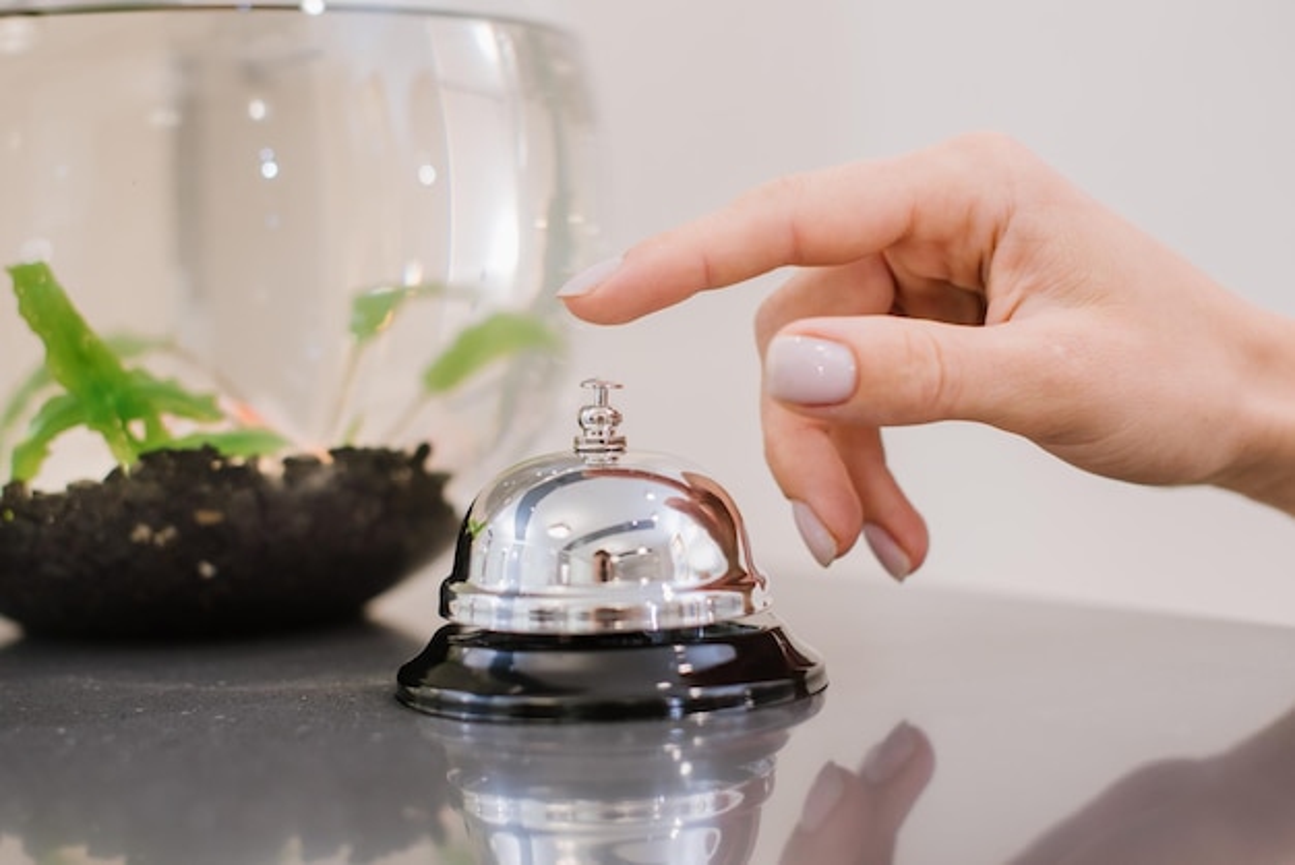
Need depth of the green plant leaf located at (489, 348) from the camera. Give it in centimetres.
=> Close to 61.4 centimetres.
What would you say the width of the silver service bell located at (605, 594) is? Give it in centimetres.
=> The silver service bell located at (605, 594): about 6.6 centimetres.
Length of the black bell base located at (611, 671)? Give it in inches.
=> About 3.3 inches.
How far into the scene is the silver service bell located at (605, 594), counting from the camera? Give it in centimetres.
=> Somewhere near 49.3 centimetres.
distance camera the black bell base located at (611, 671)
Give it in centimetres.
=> That's 49.3 centimetres.
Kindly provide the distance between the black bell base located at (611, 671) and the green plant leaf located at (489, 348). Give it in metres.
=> About 0.142 metres.
